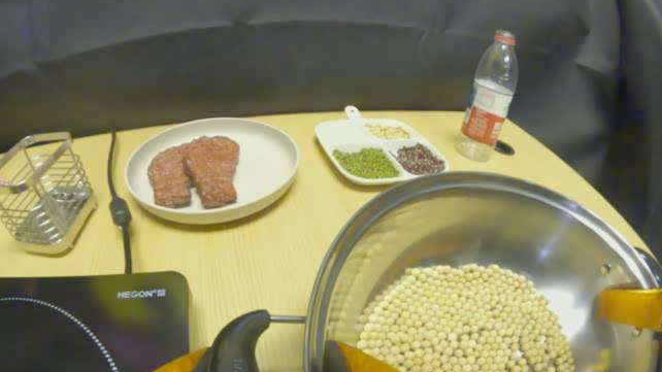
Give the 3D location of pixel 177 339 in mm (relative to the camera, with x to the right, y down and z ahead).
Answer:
(-91, 109, 167)

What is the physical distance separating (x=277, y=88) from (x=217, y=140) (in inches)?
6.61

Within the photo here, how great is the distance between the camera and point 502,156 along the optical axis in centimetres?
52.4

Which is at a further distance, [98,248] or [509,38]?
[509,38]

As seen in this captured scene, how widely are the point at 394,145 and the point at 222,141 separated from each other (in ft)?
0.81

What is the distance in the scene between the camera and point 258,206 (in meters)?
0.34

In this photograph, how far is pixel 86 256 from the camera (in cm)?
26.2

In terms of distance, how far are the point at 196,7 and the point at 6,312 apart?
489 millimetres

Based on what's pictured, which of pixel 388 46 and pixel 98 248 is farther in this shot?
pixel 388 46

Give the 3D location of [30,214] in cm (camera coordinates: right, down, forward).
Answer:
(-28.0, 2.6, 21.3)

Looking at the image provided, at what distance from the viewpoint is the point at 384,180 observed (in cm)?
40.0

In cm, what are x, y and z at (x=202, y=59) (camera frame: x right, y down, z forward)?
(-18.9, -23.0, 45.1)

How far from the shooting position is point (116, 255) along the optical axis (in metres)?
0.27

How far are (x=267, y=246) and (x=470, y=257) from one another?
191 millimetres

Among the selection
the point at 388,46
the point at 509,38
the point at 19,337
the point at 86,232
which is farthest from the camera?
the point at 388,46

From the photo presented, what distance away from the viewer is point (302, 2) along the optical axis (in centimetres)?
43.8

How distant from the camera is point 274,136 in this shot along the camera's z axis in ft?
1.49

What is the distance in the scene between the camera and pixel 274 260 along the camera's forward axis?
300 mm

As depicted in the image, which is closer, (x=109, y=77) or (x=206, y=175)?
(x=206, y=175)

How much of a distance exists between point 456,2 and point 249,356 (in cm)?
66.5

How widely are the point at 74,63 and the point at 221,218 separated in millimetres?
389

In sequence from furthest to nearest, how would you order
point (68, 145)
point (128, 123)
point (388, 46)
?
point (388, 46) → point (128, 123) → point (68, 145)

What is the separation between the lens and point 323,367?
11.8cm
